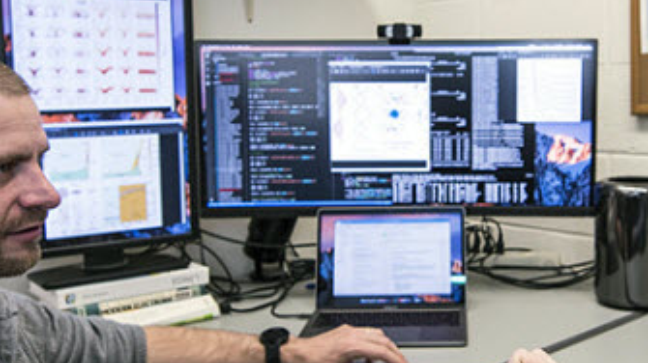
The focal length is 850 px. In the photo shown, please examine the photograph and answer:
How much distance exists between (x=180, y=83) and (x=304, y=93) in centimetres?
26

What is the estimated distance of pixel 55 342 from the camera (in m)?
1.32

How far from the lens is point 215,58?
1827 millimetres

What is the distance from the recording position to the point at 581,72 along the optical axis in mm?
1755

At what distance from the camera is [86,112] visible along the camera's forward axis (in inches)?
67.6

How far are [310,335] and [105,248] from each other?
0.47 meters

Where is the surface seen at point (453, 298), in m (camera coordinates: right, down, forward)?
(0.26, 0.23, 1.67)

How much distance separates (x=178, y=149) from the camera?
1.82 m

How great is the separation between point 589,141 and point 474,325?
1.55 ft

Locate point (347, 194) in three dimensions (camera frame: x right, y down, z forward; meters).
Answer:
(0.05, 0.03, 1.83)

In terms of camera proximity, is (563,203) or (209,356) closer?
(209,356)

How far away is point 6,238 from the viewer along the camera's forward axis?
1.12 meters

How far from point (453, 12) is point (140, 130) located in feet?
3.33

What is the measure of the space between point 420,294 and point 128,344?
576 mm

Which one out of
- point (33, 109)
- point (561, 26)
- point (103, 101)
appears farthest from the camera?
point (561, 26)

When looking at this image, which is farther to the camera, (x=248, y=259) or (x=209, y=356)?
(x=248, y=259)

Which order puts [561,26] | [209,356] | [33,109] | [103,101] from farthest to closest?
1. [561,26]
2. [103,101]
3. [209,356]
4. [33,109]

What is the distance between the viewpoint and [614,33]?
6.43 feet

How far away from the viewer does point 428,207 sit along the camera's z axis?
1.71m

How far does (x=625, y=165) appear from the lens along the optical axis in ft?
6.46

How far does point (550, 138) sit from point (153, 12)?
0.86 m

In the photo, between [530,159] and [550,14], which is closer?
[530,159]

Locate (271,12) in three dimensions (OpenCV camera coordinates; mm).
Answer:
(-128, -426, 2216)
